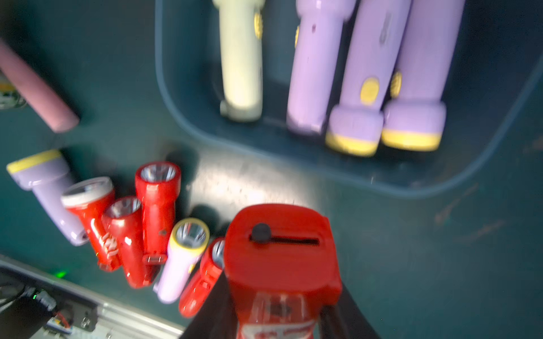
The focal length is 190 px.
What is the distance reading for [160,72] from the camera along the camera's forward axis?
140 millimetres

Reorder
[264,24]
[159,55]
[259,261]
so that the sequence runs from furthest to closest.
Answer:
[264,24] > [159,55] > [259,261]

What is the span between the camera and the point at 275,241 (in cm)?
6.7

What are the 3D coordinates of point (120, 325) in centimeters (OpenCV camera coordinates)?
(-28.4, 28.5, 35.9)

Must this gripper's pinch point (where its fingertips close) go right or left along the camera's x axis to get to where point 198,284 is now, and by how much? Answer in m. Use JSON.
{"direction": "left", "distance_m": 0.033}

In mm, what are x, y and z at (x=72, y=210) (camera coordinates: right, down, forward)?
(-234, 52, 224)

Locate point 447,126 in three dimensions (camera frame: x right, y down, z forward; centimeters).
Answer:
(14.2, -2.8, 15.2)

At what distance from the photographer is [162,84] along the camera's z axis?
0.143 metres

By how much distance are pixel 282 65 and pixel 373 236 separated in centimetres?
21.4

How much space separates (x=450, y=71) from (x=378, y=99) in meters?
0.070

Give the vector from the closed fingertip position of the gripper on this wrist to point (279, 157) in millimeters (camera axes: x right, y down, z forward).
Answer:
(3, -56, 54)

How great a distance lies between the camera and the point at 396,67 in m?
0.151

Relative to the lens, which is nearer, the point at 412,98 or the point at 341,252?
the point at 412,98

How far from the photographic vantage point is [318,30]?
0.474ft

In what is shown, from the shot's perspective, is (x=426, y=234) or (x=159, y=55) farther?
(x=426, y=234)

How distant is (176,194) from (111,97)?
0.440 feet

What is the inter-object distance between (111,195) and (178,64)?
0.196m

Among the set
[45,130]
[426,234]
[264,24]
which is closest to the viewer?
[264,24]

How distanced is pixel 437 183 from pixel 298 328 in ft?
0.462

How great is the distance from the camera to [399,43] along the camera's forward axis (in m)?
0.142

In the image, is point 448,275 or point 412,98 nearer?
point 412,98

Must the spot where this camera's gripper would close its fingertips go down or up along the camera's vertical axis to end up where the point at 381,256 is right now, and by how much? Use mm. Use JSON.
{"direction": "down", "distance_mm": 58}

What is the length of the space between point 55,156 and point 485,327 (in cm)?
59.6

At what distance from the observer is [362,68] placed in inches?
5.77

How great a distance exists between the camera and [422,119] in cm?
14.4

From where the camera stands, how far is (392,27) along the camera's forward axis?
137 millimetres

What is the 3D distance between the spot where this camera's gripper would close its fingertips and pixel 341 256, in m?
0.189
